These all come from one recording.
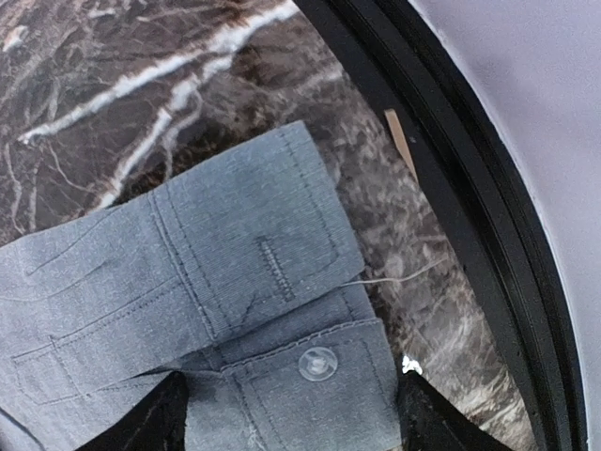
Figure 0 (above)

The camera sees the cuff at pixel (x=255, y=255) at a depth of 8.8 centimeters.
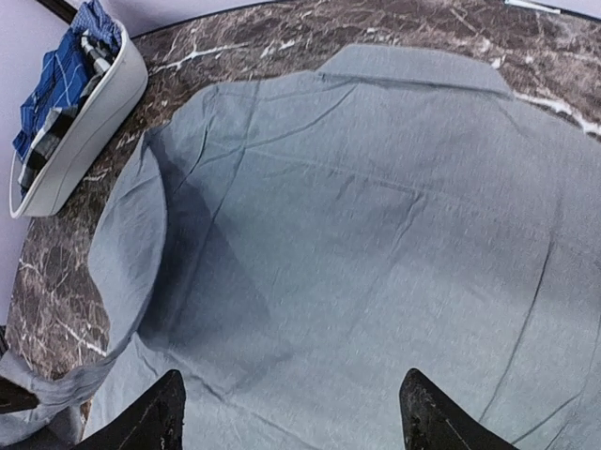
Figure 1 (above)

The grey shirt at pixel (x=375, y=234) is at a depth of 22.9 centimeters.
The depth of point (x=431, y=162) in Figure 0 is 9.7 centimeters.
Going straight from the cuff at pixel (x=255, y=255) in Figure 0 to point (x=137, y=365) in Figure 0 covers 5.4 centimeters.
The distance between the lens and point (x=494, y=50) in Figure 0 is 10.7 centimeters.
